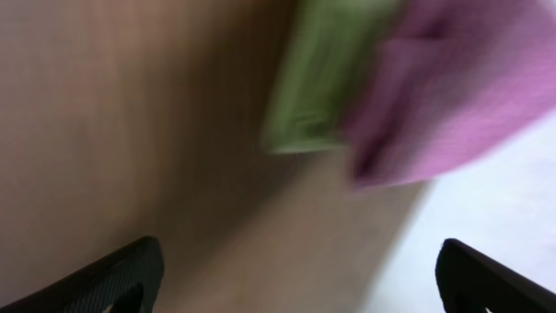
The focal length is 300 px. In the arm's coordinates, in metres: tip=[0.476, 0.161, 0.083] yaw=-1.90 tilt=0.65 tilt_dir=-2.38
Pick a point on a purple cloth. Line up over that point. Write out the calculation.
Purple cloth: pixel (483, 55)
Going straight down, the gripper lands at: (192, 109)
Offset right in the picture ≈ 0.110 m
Offset up in the picture ≈ 0.033 m
Picture right, in the arm's axes = (cos(yaw), sin(yaw)) = (cos(-1.90), sin(-1.90)) = (-0.323, -0.946)
Picture up, in the arm's axes = (-sin(yaw), cos(yaw)) = (0.946, -0.323)
Move = offset right · picture right + offset up · picture up = 0.110 · (-0.323, -0.946) + 0.033 · (0.946, -0.323) = (-0.004, -0.115) m
Target = tip + move = (0.476, 0.161) + (-0.004, -0.115) = (0.472, 0.046) m
Length of the move = √((-0.004)² + (-0.115)²) = 0.115 m
Lined up to begin with (within 0.02 m)? 0.115 ≥ 0.02, so no
